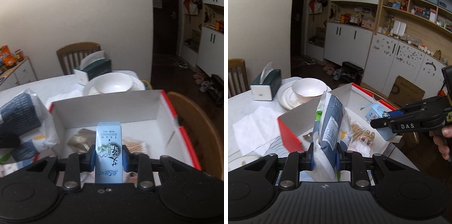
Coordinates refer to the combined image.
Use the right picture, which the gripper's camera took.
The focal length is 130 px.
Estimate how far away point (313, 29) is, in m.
2.430
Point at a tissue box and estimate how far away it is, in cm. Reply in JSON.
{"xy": [265, 84], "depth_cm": 43.0}
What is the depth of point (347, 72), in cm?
218.8
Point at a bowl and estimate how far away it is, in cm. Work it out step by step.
Location: (309, 88)
Edge pixels: (294, 92), (325, 83)
Apparent span = √((325 − 294)² + (92 − 83)²) = 32 px
Real span ≈ 10.9 cm
Depth = focal length × real span / apparent span = 130 × 10.9 / 32 = 44.3 cm
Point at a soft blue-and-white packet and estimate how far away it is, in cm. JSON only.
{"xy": [331, 124], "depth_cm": 12.9}
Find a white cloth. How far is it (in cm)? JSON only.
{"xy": [254, 124], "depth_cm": 37.7}
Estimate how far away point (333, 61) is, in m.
2.397
